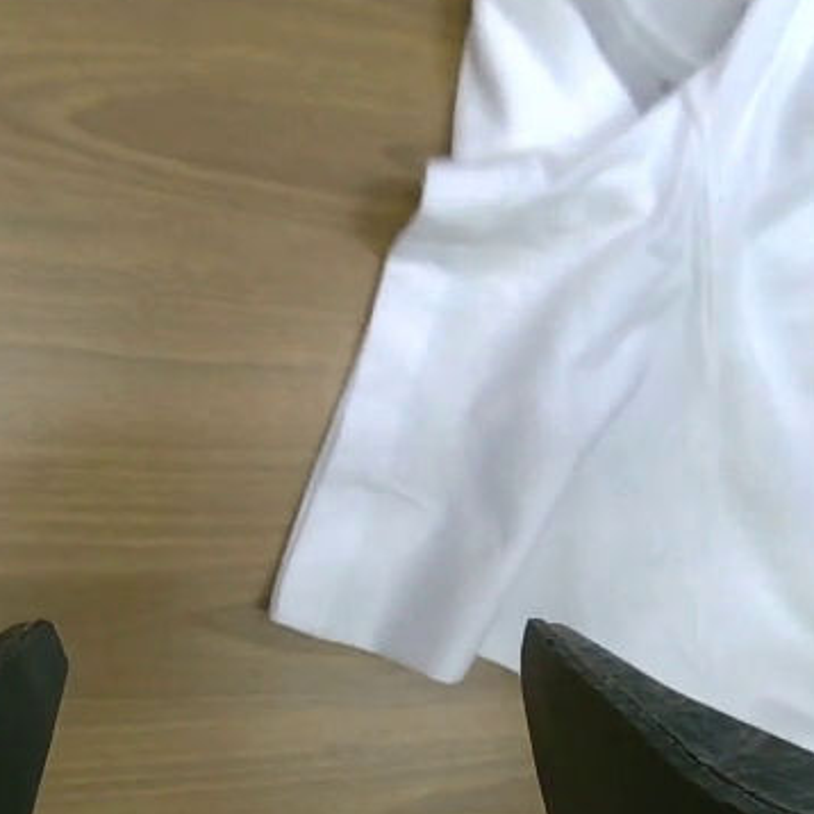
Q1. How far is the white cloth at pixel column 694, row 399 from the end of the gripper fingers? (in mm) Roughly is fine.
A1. About 226 mm.

